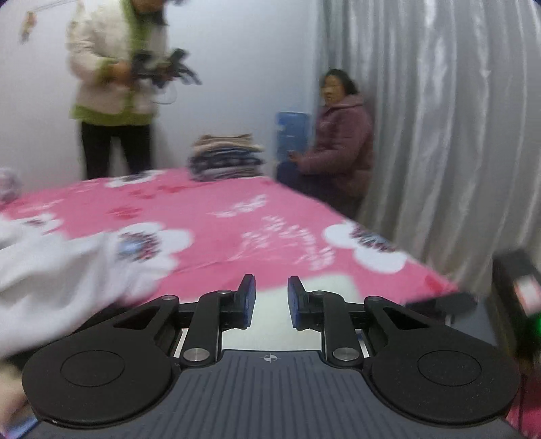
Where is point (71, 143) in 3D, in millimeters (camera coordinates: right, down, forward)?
(-1358, -533, 1258)

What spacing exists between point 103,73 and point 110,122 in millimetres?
241

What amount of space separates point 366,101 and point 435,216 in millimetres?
804

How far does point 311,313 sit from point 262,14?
80.96 inches

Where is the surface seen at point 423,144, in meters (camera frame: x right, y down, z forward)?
(0.788, -0.405, 1.109)

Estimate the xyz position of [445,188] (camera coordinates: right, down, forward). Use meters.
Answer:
(0.861, -0.167, 1.044)

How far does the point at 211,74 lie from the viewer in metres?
1.500

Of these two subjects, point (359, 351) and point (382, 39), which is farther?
point (382, 39)

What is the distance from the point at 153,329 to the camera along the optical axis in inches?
2.61

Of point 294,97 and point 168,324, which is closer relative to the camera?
point 168,324

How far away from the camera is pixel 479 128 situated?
2.613 ft

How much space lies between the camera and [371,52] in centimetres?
122.4

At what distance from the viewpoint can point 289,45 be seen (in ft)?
5.214

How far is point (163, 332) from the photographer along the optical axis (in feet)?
0.228

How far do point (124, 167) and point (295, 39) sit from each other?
1.532m

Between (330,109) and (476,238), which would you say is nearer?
(476,238)

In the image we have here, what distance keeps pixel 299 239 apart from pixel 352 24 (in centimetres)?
163.6

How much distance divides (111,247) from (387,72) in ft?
5.215

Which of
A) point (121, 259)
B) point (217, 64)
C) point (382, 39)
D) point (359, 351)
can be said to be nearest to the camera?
point (359, 351)

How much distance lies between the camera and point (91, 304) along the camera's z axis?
23.9 centimetres

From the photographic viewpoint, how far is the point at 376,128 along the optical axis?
1353mm

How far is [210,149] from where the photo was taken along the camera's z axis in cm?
85.1

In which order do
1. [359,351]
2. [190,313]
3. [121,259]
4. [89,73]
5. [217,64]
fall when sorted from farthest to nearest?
1. [217,64]
2. [89,73]
3. [121,259]
4. [190,313]
5. [359,351]
